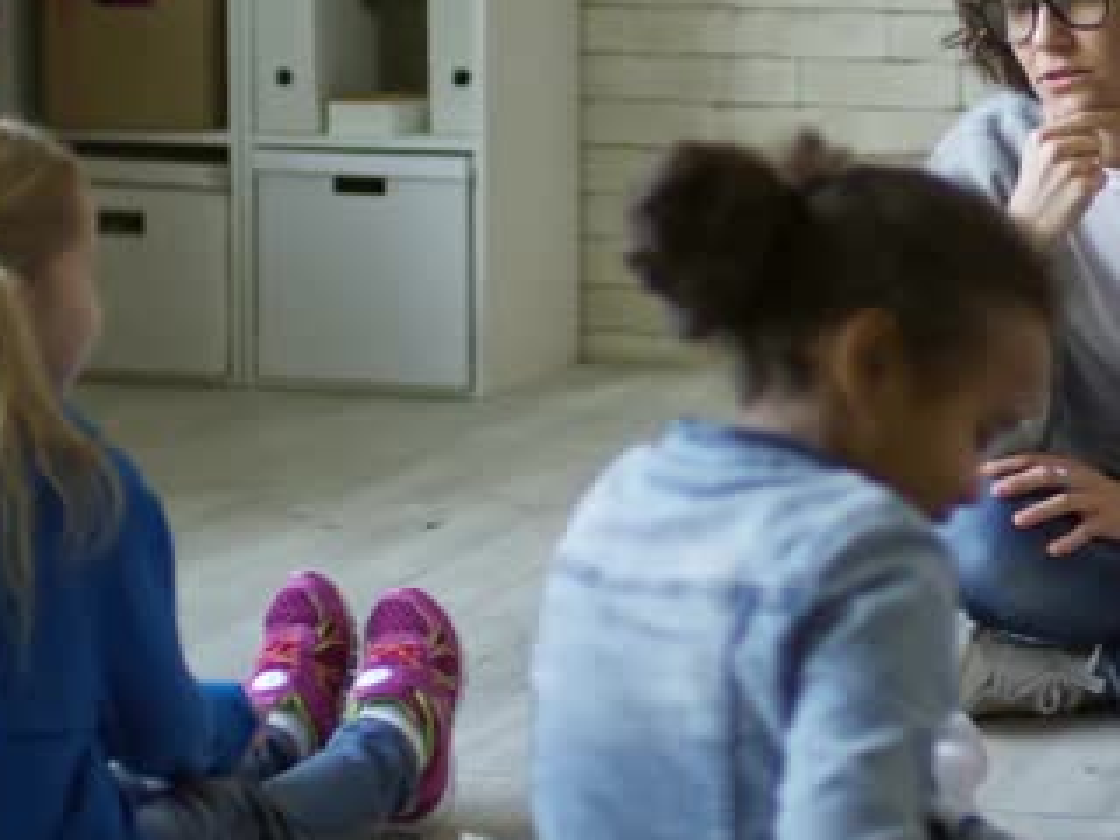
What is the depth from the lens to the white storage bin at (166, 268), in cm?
433.2
